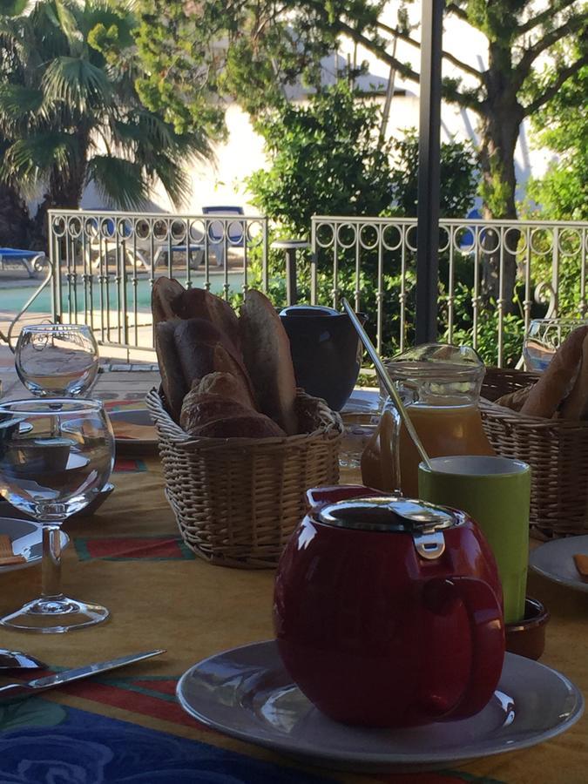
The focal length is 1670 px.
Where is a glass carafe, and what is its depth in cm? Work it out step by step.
Pixel: (438, 406)
Endpoints: (417, 496), (443, 345)
Span in pixels = √((443 − 417)² + (496 − 345)²) = 153 px
Physical span ≈ 12.5 cm
Depth = focal length × physical span / span in pixels = 1670 × 12.5 / 153 = 136.4 cm
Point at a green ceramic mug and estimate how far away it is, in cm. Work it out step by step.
Pixel: (490, 510)
Endpoints: (460, 457), (523, 616)
Span in pixels = √((523 − 460)² + (616 − 457)²) = 171 px
Physical span ≈ 11.4 cm
Depth = focal length × physical span / span in pixels = 1670 × 11.4 / 171 = 111.3 cm
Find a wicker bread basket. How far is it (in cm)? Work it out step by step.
Pixel: (246, 483)
Endpoints: (172, 508), (338, 450)
Span in pixels = √((338 − 172)² + (508 − 450)²) = 176 px
Physical span ≈ 14.0 cm
Depth = focal length × physical span / span in pixels = 1670 × 14.0 / 176 = 132.8 cm
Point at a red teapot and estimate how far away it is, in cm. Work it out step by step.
Pixel: (388, 609)
Endpoints: (308, 492), (465, 717)
Span in pixels = √((465 − 308)² + (717 − 492)²) = 274 px
Physical span ≈ 15.4 cm
Depth = focal length × physical span / span in pixels = 1670 × 15.4 / 274 = 93.9 cm
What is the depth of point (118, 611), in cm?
123.2
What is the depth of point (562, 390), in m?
1.422
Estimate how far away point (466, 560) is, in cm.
93.9
